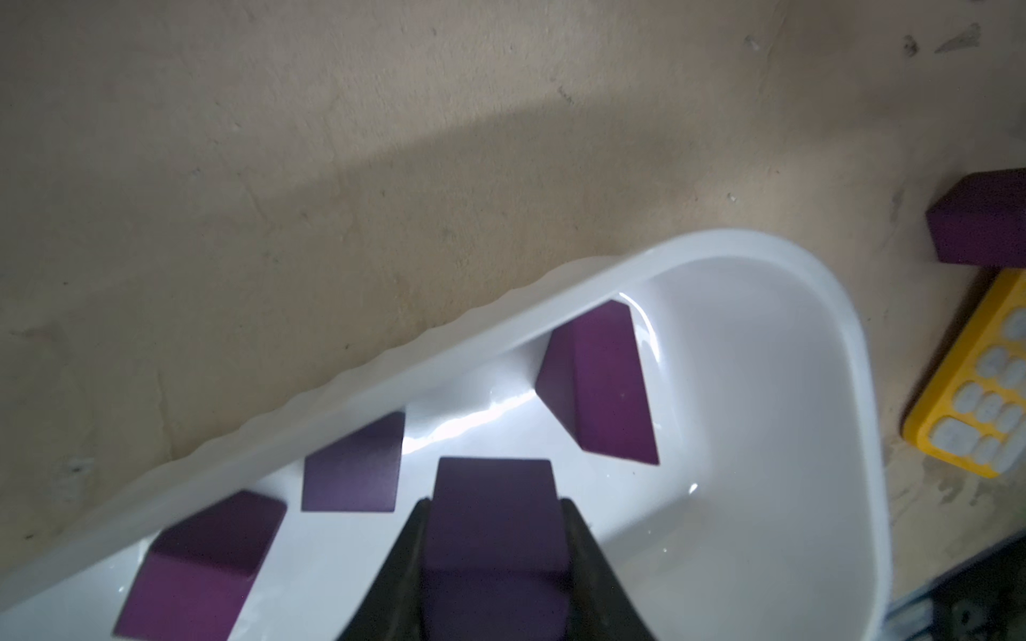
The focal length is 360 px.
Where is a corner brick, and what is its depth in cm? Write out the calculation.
Location: (601, 388)
Endpoints: (542, 400), (643, 380)
Apparent span = sqrt((643 - 542)^2 + (400 - 380)^2) = 103 px
Actual span ≈ 3.6 cm
Depth = focal length * actual span / apparent span = 360 * 3.6 / 103 = 12.6 cm
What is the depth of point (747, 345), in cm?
11.7
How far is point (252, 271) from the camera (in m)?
0.117
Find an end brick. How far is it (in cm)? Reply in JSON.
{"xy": [203, 561], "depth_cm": 10.2}
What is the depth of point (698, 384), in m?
0.149
